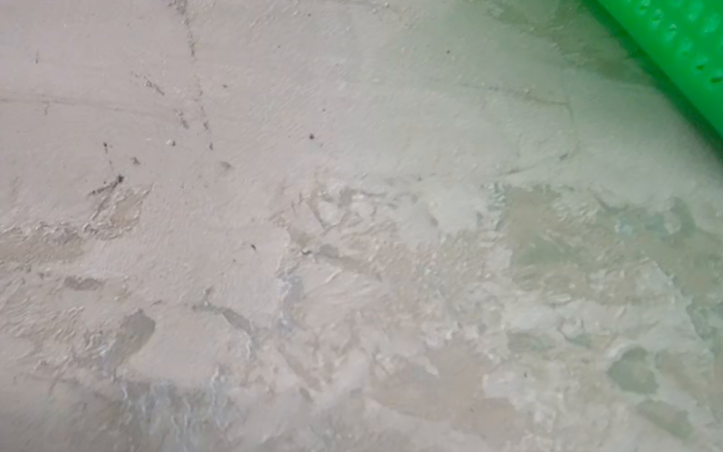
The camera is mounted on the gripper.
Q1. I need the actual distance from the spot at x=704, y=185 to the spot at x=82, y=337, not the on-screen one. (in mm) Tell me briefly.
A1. Around 207mm.

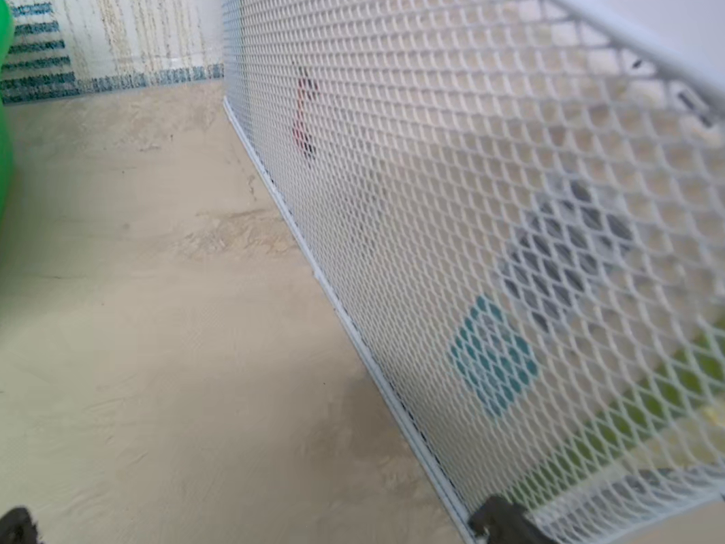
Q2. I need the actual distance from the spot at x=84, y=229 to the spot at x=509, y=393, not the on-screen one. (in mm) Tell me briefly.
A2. Around 256mm.

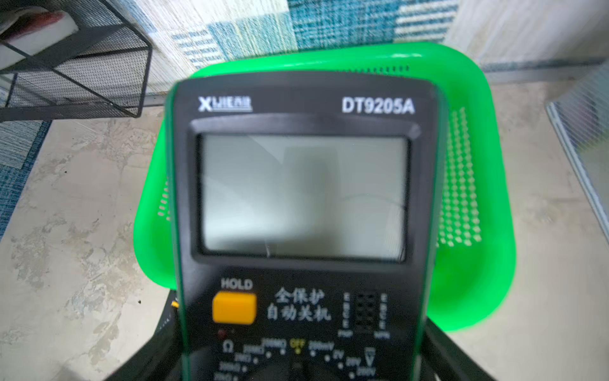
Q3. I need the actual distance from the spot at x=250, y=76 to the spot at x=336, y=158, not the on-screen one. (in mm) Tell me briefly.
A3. Around 33mm.

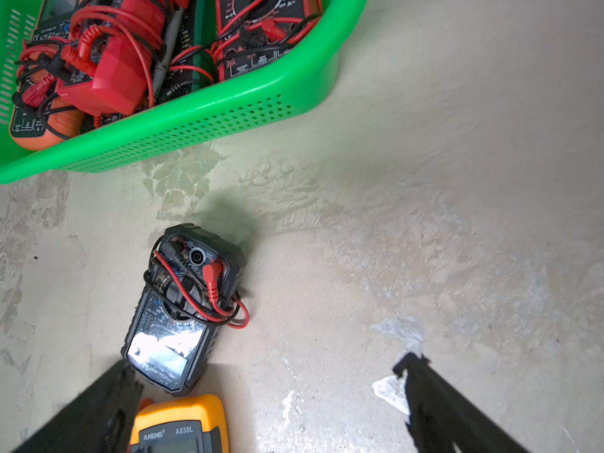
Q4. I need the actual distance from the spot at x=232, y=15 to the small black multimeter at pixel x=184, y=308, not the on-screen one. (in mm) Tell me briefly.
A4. Around 230mm.

